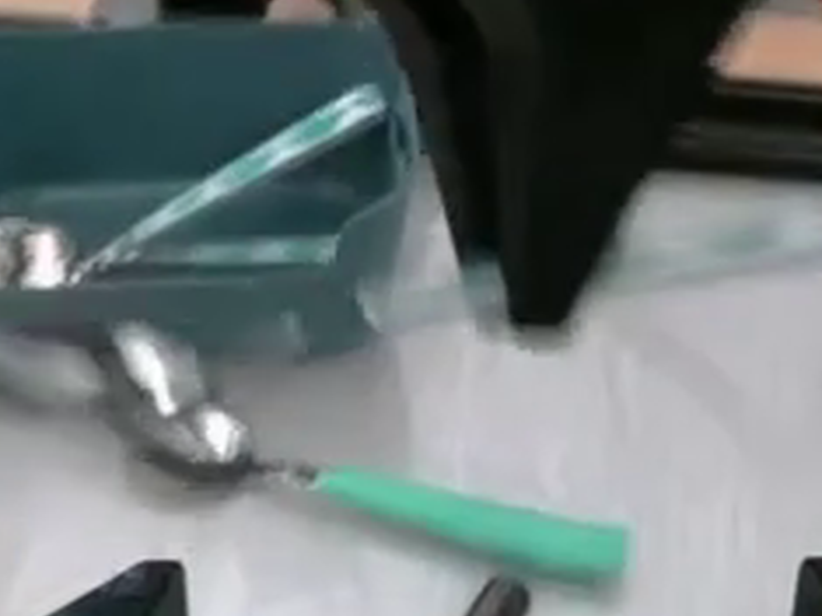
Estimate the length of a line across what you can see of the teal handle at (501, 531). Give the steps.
Physical span ≈ 11.1 cm
Edges: (317, 491), (625, 559)
Apparent span = √((625 − 317)² + (559 − 491)²) = 315 px
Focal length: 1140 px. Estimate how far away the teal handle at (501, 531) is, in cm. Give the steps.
Depth = focal length × physical span / apparent span = 1140 × 11.1 / 315 = 40.2 cm
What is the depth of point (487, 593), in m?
0.382
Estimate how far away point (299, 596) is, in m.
0.385
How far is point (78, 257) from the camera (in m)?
0.501
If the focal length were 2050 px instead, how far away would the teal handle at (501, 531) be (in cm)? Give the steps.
Depth = focal length × physical span / apparent span = 2050 × 11.1 / 315 = 72.2 cm
